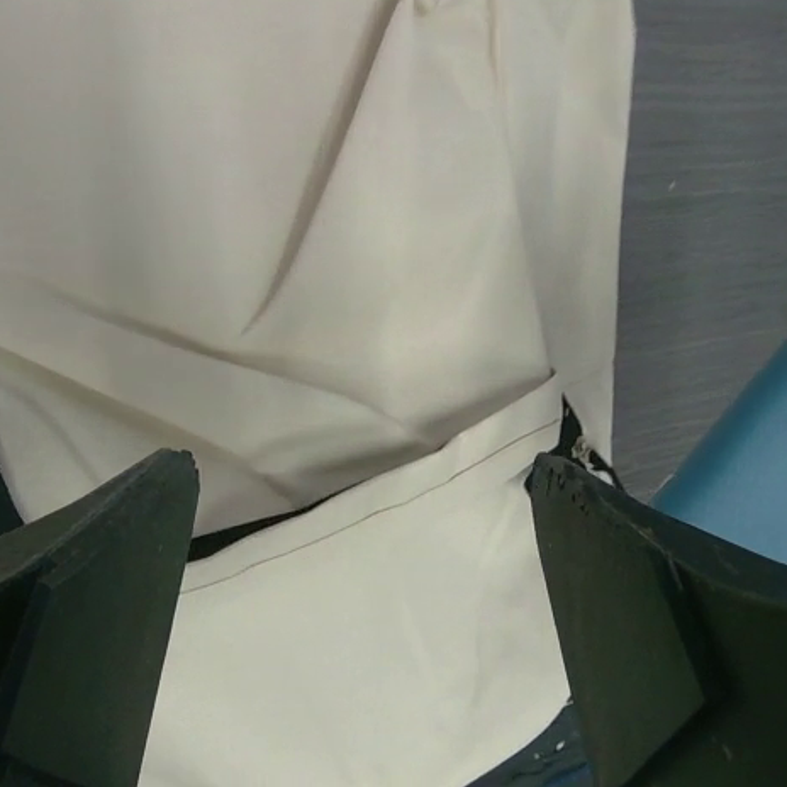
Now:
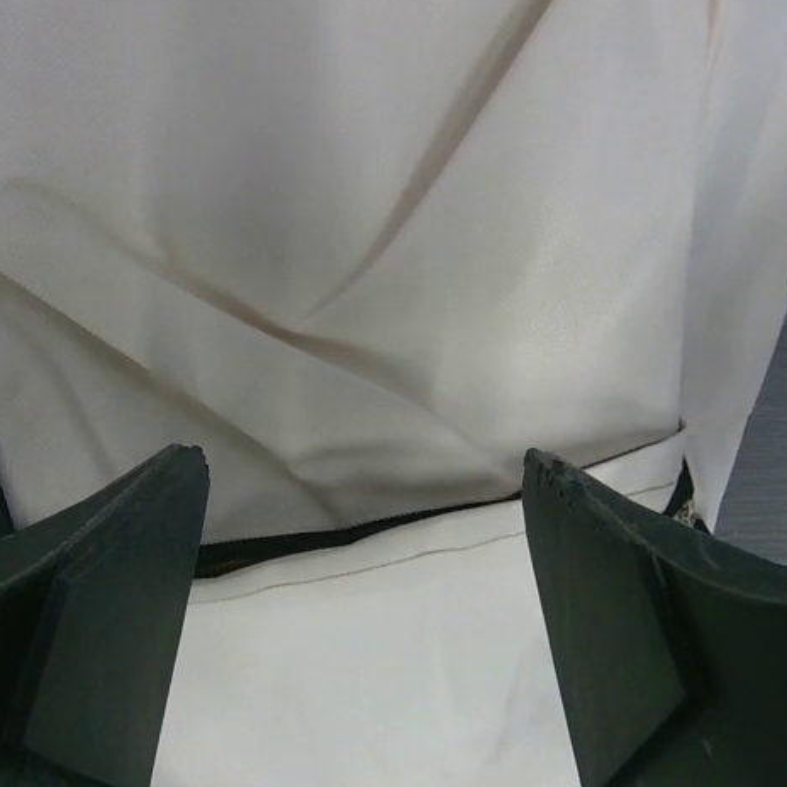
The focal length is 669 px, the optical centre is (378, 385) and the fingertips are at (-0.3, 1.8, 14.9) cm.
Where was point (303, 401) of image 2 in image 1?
[249, 406]
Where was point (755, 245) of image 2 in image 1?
[575, 222]
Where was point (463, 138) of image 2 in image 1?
[329, 180]
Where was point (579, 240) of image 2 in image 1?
[434, 242]
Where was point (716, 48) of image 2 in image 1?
[502, 85]
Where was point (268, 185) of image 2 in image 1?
[187, 242]
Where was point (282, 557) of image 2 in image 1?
[252, 533]
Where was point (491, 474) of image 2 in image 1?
[411, 441]
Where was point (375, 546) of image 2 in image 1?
[328, 514]
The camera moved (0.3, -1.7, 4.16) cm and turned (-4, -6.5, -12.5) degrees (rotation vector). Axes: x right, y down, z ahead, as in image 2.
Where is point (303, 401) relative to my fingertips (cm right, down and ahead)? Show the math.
In image 1: (249, 406)
Lens distortion: small
With the camera's turn undone = (249, 406) rotated by (4, 6.5, 12.5) degrees = (329, 340)
Shift in y = 340 - 401 = -61 px
Pixels from centre = 340 - 385 = -45 px
Depth = (focal length × move down - pixels from centre × move ahead) / shift = (669 × (-1.7) - (-45) × 4.16) / (-61) = (-1137.3 - (-187.2)) / (-61) = -950.1 / (-61) = 15.6 cm
Right of the camera = (x - centre x) × depth / focal length = (303 - 378) × 15.6 / 669 = -1.7 cm
Down from the camera = (y - centre y) × depth / focal length = (401 - 385) × 15.6 / 669 = 0.4 cm
From the fingertips = (right, down, depth) - fingertips = (-1.7, 0.4, 15.6) - (-0.3, 1.8, 14.9) = (-1.4, -1.4, 0.7) cm
Would closing now pinch that exact spot? no
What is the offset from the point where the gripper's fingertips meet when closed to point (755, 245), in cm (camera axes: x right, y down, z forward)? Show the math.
In image 1: (575, 222)
Lens distortion: small
With the camera's turn undone = (575, 222) rotated by (4, 6.5, 12.5) degrees = (703, 222)
Shift in x = 703 - 755 = -52 px
Pixels from centre = 703 - 378 = 325 px
Depth = (focal length × move right - pixels from centre × move ahead) / shift = (669 × 0.3 - 325 × 4.16) / (-52) = (200.7 - 1352) / (-52) = -1151.3 / (-52) = 22.1 cm
Right of the camera ≈ 12.6 cm
Down from the camera ≈ -4.7 cm
From the fingertips = (right, down, depth) - fingertips = (12.6, -4.7, 22.1) - (-0.3, 1.8, 14.9) = (12.9, -6.5, 7.2) cm
Would closing now pinch that exact spot? no
